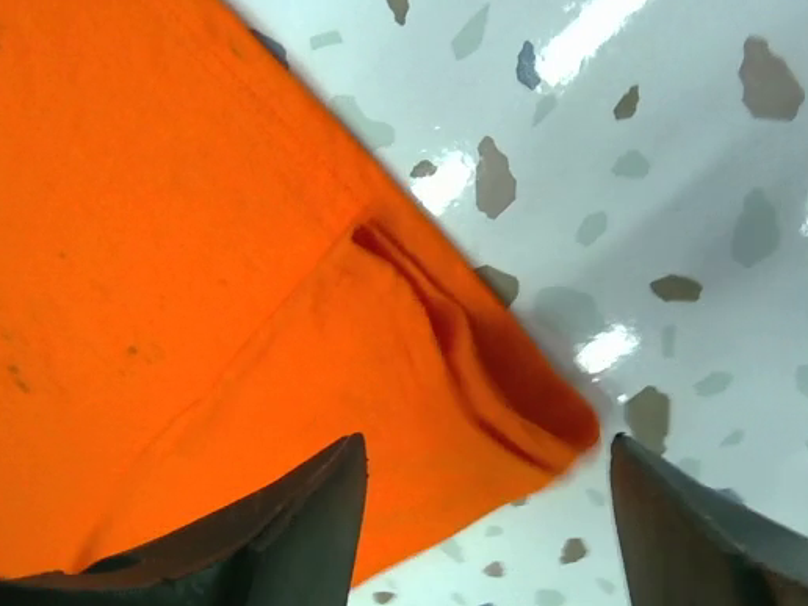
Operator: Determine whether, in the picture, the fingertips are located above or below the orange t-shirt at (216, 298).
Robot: Below
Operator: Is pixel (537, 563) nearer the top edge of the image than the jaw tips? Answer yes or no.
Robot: No
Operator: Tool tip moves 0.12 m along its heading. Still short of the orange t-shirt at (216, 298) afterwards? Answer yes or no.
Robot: No
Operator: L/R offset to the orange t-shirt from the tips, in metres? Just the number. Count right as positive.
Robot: -0.103
